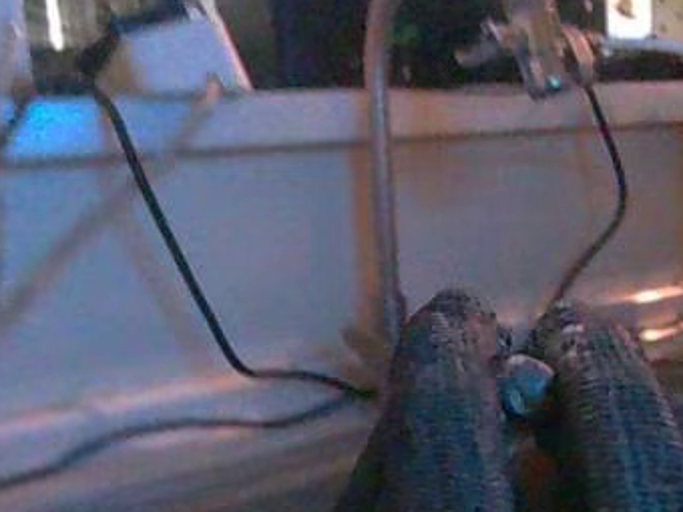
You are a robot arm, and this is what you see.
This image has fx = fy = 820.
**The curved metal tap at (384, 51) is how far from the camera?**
~53.6 cm

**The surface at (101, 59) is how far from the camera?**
~51.8 cm

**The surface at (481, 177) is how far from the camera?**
~65.2 cm

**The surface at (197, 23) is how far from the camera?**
~50.5 cm

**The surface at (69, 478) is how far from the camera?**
~52.2 cm

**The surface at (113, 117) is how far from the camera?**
~48.3 cm

